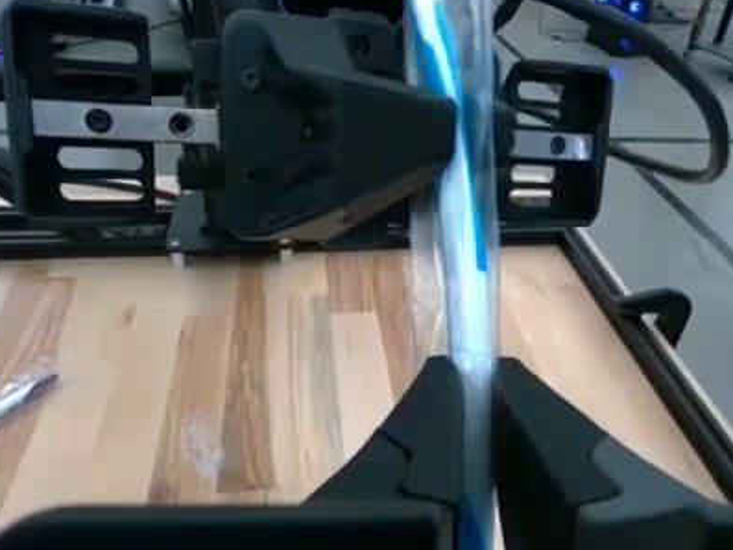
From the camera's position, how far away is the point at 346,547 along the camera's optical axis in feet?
0.11

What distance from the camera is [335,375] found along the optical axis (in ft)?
1.65

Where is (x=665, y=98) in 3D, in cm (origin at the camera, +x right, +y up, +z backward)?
(191.7, 113.1, -368.5)

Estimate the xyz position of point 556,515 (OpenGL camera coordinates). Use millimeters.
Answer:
(20, -25, -61)

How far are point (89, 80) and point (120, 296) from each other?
43.8 cm

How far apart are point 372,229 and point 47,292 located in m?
0.32

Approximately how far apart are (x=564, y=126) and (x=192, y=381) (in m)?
0.38

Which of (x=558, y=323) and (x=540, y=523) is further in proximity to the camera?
(x=558, y=323)

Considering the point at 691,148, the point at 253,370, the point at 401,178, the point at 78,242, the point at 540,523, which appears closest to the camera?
the point at 540,523

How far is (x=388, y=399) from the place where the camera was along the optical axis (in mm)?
481

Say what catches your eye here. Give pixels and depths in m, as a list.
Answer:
- blue-striped wrapper (455, 187): 0.108 m

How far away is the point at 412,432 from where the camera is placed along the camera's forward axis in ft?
0.24

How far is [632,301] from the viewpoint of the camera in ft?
1.79

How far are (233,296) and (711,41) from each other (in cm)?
517.0

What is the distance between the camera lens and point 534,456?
0.07 metres

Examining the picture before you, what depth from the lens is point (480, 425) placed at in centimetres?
9.1

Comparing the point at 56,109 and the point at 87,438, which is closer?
the point at 56,109

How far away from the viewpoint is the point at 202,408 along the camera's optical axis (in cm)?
46.8
